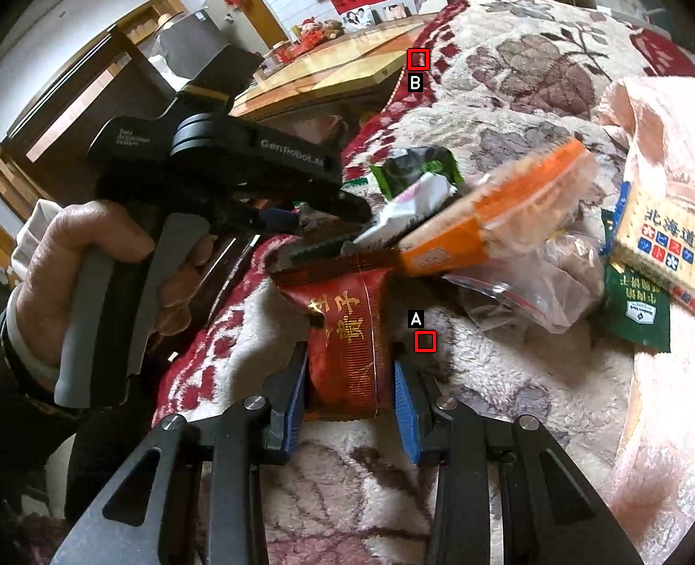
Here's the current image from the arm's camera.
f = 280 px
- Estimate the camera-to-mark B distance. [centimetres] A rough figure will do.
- 32 cm
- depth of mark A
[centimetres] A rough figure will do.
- 13 cm
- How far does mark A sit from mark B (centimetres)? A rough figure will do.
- 42 cm
